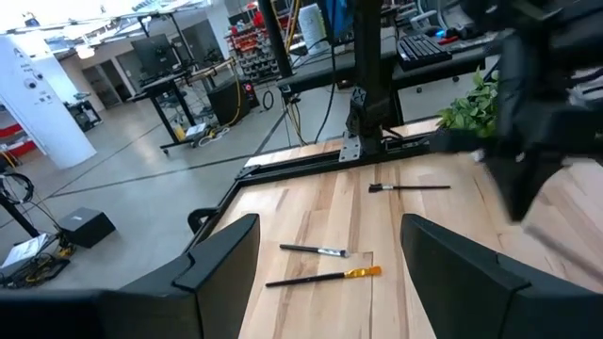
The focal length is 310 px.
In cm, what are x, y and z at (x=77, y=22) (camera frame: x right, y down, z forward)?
(-375.7, -249.5, 500.9)

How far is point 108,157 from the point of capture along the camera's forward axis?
17.075 ft

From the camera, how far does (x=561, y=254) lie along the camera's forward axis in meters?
0.377

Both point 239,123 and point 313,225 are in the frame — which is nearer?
point 313,225

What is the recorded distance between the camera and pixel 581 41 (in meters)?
0.275

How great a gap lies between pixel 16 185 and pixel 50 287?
3.708 ft

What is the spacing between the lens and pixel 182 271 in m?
0.065

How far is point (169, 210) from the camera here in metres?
2.908

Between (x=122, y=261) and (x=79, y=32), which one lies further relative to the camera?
(x=79, y=32)

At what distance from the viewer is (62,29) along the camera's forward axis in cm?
498.7

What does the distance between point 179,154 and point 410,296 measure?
434.1cm

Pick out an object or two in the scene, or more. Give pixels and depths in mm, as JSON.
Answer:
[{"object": "brushes", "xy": [324, 276], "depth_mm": 463}]

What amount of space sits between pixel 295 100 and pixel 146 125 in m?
5.372

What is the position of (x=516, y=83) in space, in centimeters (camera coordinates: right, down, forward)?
(22.4, -9.4, 31.8)

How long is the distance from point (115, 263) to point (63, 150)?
141.91 inches

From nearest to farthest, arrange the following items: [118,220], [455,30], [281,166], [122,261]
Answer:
[281,166], [455,30], [122,261], [118,220]

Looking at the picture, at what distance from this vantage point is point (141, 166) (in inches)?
170.22

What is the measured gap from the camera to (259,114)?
15.673 feet
